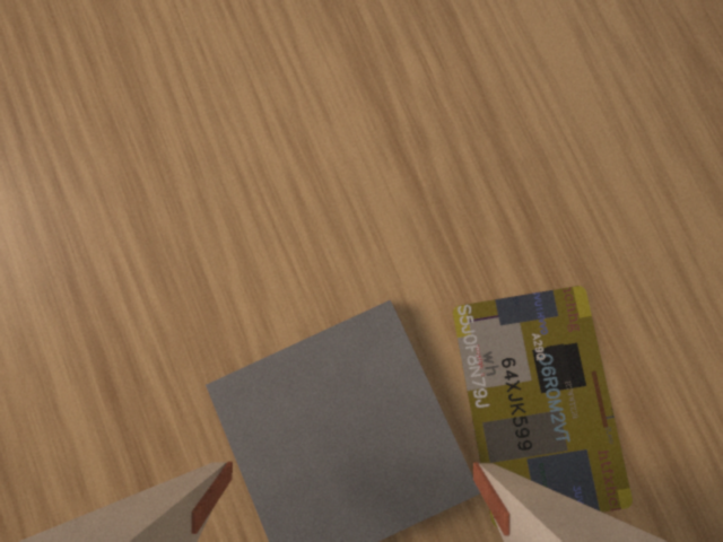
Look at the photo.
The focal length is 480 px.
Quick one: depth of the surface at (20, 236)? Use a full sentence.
From the lens, the surface at (20, 236) is about 20.5 cm away.
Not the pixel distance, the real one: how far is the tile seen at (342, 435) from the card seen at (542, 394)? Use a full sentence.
distance from the tile seen at (342, 435) to the card seen at (542, 394) is roughly 8.0 cm
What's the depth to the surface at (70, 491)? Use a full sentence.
By my estimate, the surface at (70, 491) is 19.2 cm from the camera.
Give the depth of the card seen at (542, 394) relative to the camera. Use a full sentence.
The card seen at (542, 394) appears at a camera distance of 18.9 cm.
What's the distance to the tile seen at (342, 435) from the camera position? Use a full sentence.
The z-distance from the camera to the tile seen at (342, 435) is 18.2 cm.
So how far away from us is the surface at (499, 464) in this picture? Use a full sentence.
The estimated depth of the surface at (499, 464) from the camera is 18.6 cm.
